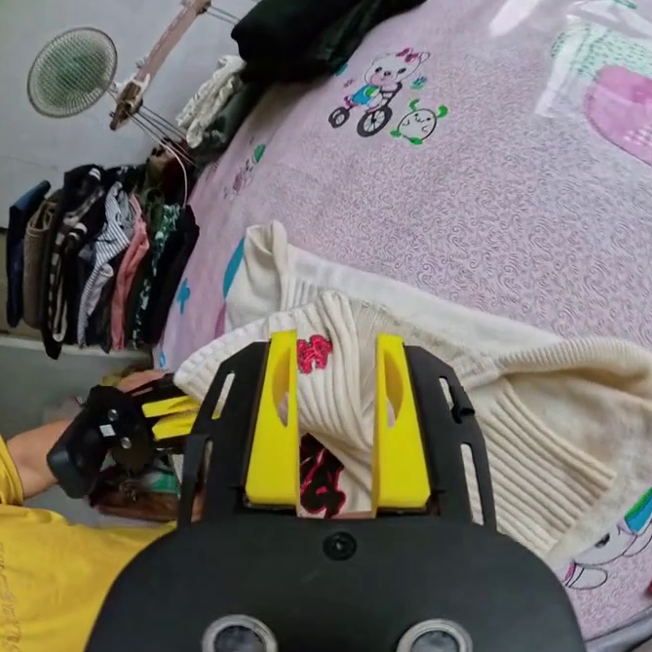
From the viewpoint of this photo, pixel (501, 127) is 0.17 m away.
From the viewpoint of this photo, pixel (437, 221) is 0.21 m away.
From the viewpoint of this photo, pixel (450, 450) is 0.07 m away.
